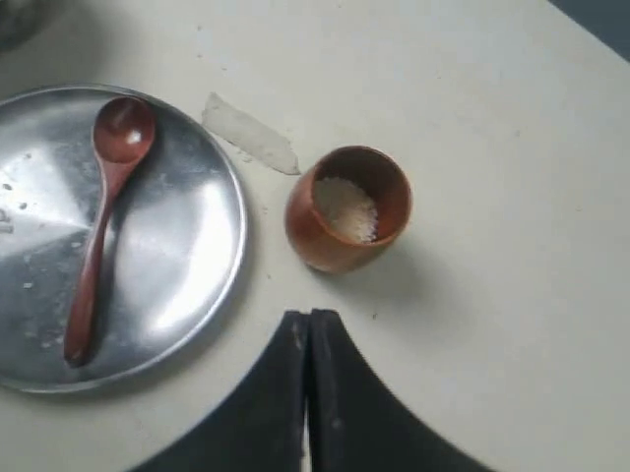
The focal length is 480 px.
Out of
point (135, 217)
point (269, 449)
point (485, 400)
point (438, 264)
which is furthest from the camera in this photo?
point (438, 264)

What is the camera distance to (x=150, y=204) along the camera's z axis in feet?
1.09

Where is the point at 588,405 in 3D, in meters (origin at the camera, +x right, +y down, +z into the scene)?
(0.207, 0.144, 0.370)

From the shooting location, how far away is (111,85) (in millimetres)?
359

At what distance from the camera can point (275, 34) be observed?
414 millimetres

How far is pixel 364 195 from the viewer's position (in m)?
0.34

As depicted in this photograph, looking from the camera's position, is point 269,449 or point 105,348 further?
point 105,348

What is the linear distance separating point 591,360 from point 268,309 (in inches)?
10.20

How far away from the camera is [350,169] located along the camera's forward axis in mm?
328

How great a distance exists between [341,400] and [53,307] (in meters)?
0.27

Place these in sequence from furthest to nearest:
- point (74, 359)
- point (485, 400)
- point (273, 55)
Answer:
point (273, 55)
point (485, 400)
point (74, 359)

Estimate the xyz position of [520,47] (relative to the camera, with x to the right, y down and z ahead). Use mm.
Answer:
(206, -167, 488)

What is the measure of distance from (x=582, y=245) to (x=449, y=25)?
9.40 inches

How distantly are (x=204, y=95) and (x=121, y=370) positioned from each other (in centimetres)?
20.6

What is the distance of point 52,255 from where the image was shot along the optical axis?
30.6 cm

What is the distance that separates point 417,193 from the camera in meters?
0.40

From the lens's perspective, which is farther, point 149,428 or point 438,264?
point 438,264

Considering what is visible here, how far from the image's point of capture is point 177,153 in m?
0.35

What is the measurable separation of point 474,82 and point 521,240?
0.15m

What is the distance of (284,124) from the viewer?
38.6 cm

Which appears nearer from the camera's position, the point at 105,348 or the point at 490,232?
the point at 105,348

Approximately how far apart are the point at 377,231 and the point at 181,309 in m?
0.14

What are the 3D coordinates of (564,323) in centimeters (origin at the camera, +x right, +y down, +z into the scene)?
(20.0, 8.6, 39.0)
